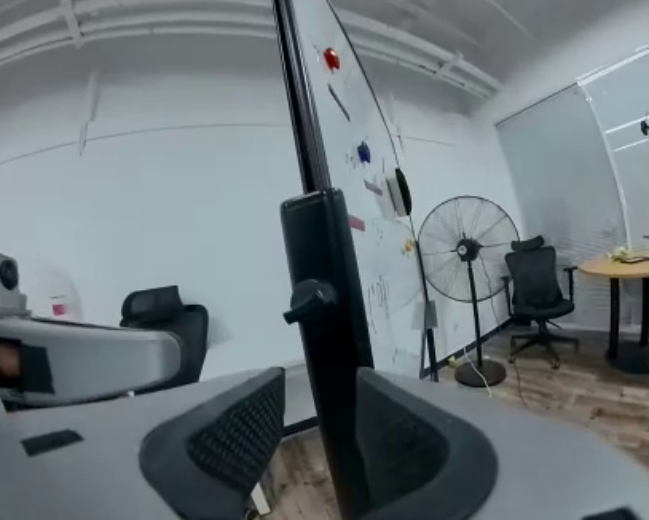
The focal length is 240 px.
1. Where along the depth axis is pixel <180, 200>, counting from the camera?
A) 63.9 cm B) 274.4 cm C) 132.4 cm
C)
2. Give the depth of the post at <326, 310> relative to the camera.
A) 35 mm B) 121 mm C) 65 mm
B)
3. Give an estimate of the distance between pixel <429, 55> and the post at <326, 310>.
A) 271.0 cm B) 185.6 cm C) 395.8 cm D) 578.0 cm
A)
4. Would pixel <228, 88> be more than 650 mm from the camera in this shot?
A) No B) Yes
B)
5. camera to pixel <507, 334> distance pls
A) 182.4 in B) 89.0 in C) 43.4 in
B)
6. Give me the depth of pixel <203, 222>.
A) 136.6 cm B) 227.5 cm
A)
